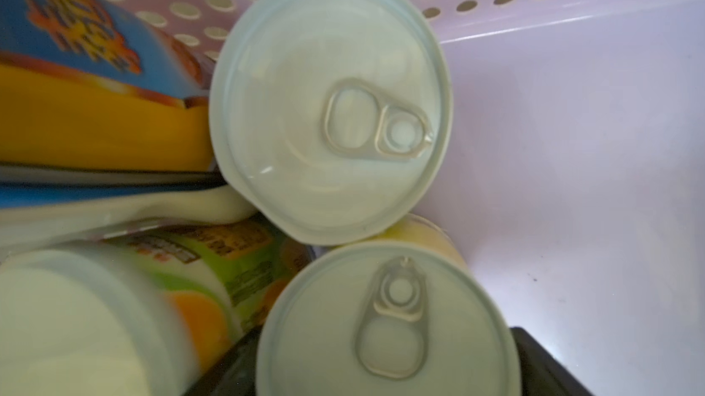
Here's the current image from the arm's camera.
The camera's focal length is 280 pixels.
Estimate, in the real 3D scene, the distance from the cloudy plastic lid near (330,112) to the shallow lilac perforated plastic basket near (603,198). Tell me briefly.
Close to 0.13 m.
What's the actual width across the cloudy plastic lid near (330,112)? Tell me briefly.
About 0.07 m, judging by the image.
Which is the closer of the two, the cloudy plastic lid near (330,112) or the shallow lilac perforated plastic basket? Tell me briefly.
The cloudy plastic lid is the nearer one.
